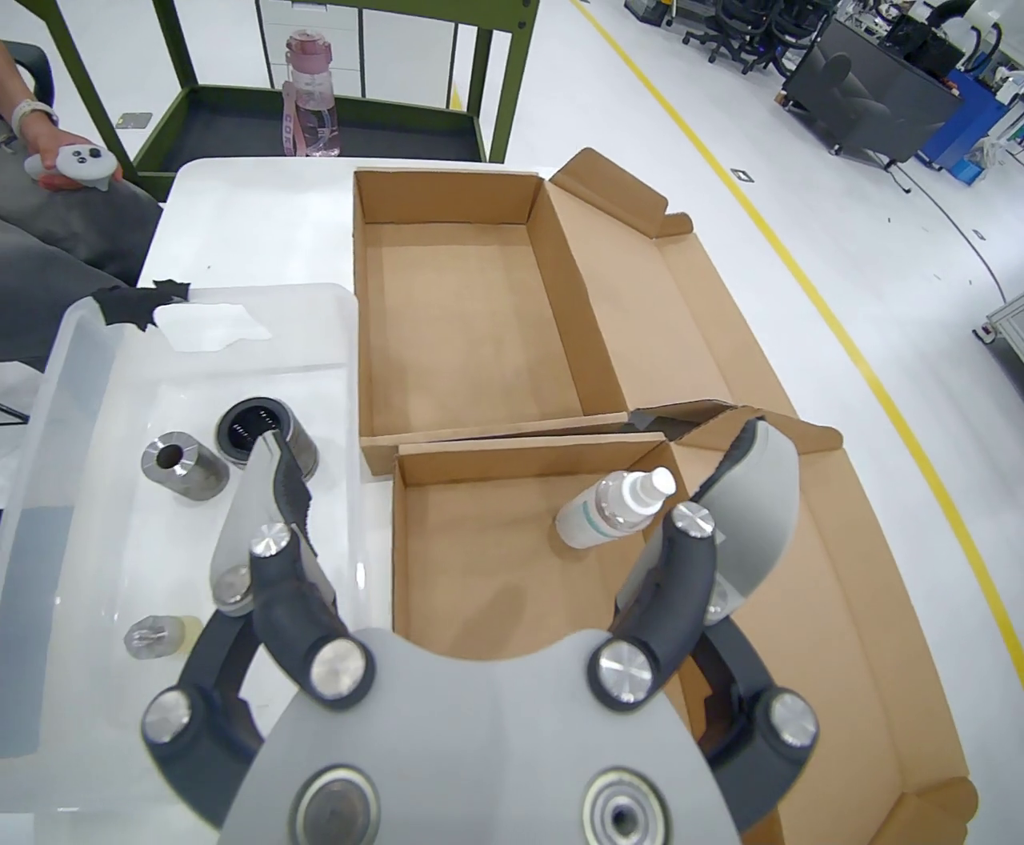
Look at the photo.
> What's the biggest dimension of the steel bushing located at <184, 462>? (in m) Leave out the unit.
0.059
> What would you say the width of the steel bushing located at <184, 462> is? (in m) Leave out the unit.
0.038
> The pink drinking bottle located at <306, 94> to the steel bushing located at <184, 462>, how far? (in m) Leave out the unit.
0.779
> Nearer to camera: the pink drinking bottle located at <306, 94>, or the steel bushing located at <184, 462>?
steel bushing
